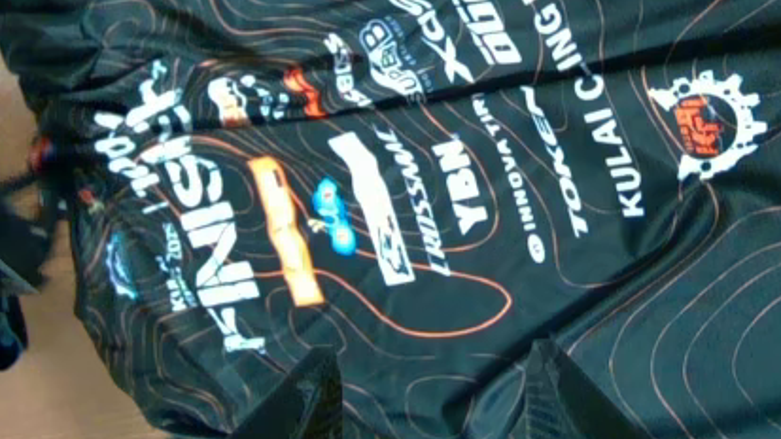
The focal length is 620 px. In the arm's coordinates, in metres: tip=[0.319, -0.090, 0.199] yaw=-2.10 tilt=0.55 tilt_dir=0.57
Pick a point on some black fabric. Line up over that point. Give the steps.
Black fabric: pixel (659, 42)
Spot straight below the gripper: (656, 166)
Gap right in the picture ≈ -0.003 m
Gap up in the picture ≈ 0.055 m
Picture right, in the arm's axes = (cos(yaw), sin(yaw)) = (cos(-2.10), sin(-2.10)) = (-0.505, -0.863)
Picture up, in the arm's axes = (-sin(yaw), cos(yaw)) = (0.863, -0.505)
Move = gap right * picture right + gap up * picture up = -0.003 * (-0.505, -0.863) + 0.055 * (0.863, -0.505) = (0.049, -0.025) m
Target = tip + move = (0.319, -0.090) + (0.049, -0.025) = (0.368, -0.115) m
Length of the move = sqrt(0.049^2 + (-0.025)^2) = 0.055 m
Lined up before the move (within 0.02 m)? 0.055 >= 0.02, so no
